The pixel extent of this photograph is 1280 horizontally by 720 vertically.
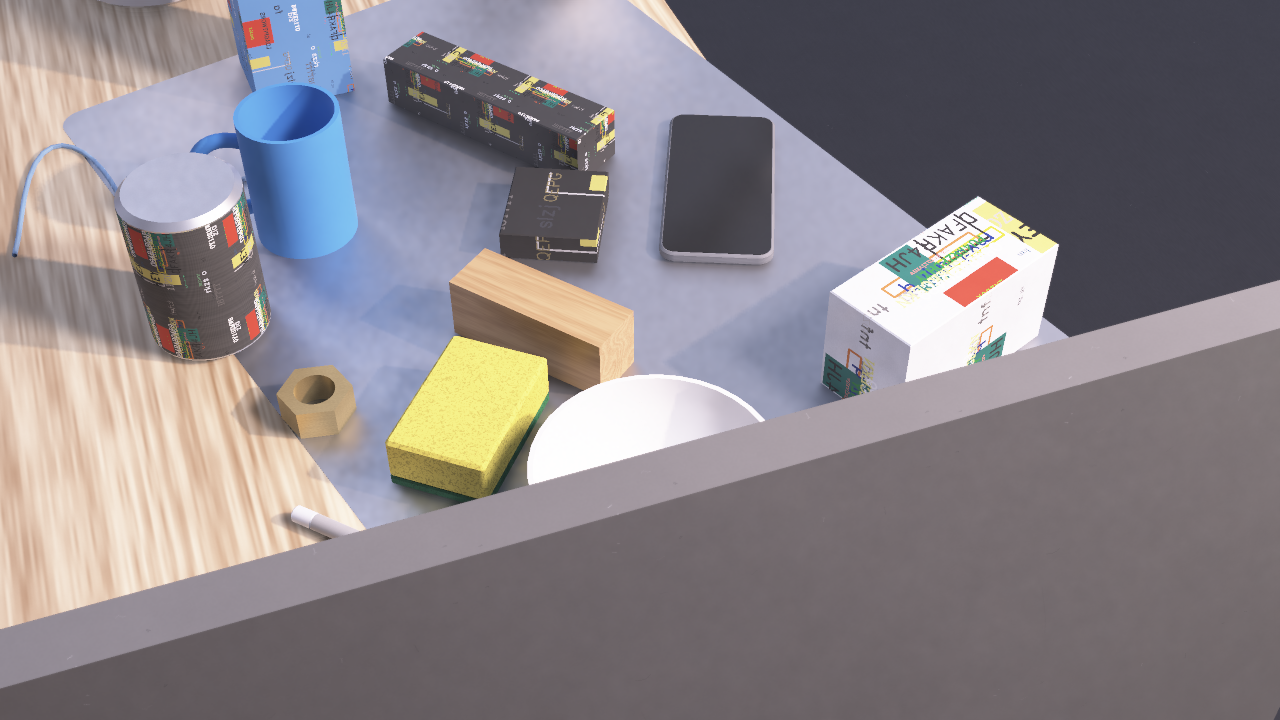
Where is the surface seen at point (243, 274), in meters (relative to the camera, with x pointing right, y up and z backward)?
(-0.238, 0.051, -0.965)

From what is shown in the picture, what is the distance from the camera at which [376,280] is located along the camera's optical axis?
3.434 ft

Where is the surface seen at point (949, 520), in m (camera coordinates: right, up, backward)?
(0.103, -0.053, -0.534)

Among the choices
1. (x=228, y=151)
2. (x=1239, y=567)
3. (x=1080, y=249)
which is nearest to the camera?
(x=1239, y=567)

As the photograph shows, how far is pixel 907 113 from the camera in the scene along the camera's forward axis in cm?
226.8

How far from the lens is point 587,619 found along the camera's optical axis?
1.639 feet

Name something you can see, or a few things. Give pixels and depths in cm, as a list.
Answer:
- box [555,214]: 106.1 cm

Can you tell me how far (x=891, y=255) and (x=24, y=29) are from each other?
732 millimetres

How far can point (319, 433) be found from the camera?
945 mm

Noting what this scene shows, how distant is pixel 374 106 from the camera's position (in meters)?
1.185

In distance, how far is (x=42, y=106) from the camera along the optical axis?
46.75 inches

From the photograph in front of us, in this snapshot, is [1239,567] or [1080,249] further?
[1080,249]

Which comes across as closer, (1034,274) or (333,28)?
(1034,274)

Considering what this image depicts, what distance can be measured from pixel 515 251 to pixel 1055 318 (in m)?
1.081

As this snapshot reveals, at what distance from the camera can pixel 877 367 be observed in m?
0.925

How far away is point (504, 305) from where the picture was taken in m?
0.966

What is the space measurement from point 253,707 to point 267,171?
599 mm

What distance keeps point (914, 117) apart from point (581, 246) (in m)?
1.312
